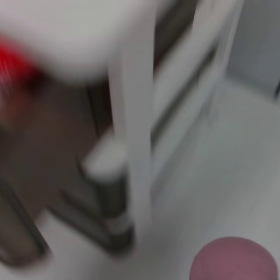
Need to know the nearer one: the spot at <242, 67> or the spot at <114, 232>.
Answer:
spot at <114, 232>
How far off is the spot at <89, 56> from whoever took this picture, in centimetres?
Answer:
15.0
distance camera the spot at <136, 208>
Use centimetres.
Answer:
33.3
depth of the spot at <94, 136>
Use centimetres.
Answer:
22.5
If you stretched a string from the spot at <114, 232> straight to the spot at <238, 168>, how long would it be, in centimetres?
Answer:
18.5
